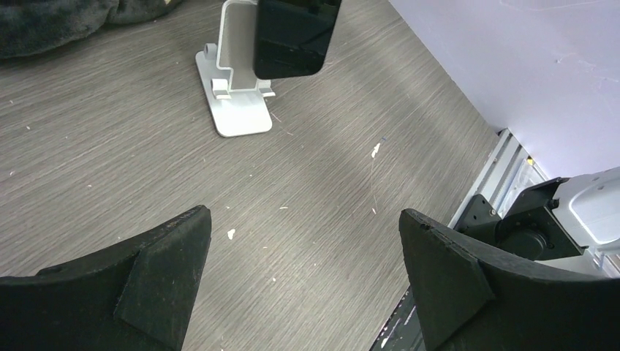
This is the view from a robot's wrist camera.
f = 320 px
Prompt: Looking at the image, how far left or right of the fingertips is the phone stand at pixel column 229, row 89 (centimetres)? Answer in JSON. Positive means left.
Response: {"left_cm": 8}

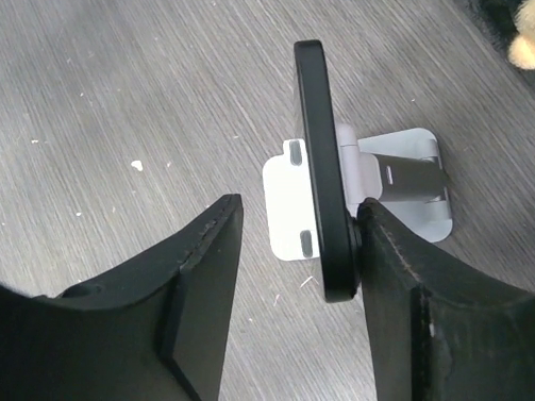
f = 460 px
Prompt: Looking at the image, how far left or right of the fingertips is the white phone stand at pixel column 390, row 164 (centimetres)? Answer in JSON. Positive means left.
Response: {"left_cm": -4}

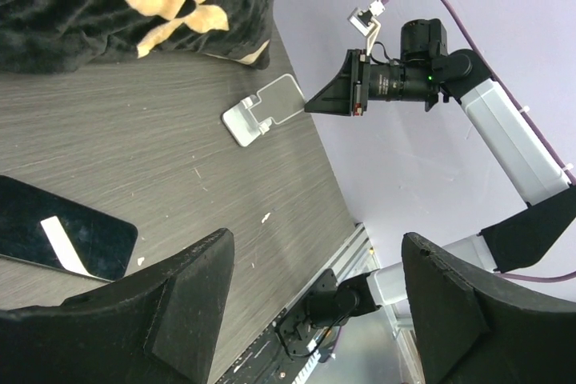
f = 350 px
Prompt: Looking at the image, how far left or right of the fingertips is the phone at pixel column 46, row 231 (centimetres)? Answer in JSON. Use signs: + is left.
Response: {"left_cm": 27}

